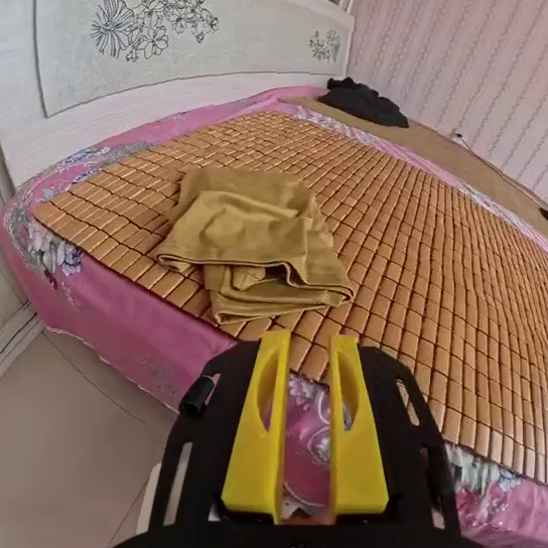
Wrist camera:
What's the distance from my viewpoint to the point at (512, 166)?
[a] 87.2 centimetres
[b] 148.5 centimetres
b
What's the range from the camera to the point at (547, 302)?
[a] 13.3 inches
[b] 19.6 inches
b
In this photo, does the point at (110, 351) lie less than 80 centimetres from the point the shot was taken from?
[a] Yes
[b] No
a
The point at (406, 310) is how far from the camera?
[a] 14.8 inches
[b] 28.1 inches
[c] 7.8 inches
a
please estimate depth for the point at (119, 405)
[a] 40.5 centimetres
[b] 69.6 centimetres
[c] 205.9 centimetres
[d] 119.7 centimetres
b
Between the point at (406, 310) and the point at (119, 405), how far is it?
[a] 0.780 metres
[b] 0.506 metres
a
